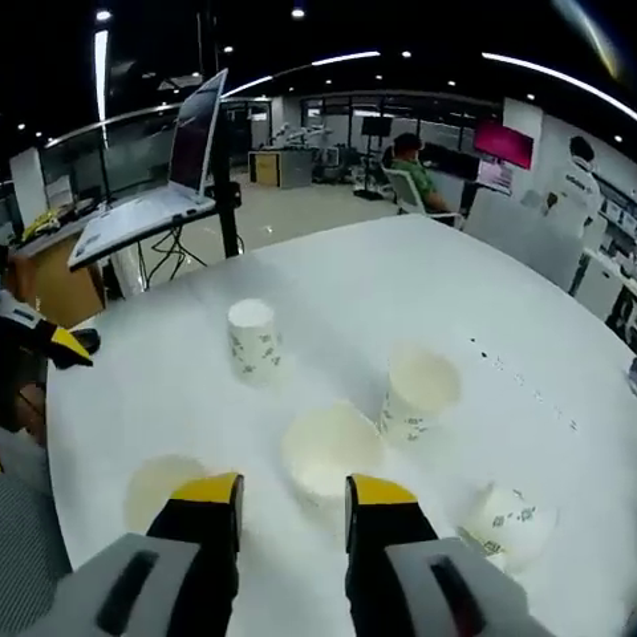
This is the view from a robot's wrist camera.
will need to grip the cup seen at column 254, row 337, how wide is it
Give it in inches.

Probably around 2.2 in.

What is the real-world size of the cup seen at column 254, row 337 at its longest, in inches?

Looks like 4.0 in.

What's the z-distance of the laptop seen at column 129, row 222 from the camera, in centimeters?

Estimated at 41.6 cm.

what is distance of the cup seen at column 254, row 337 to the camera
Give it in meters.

Maybe 0.294 m.

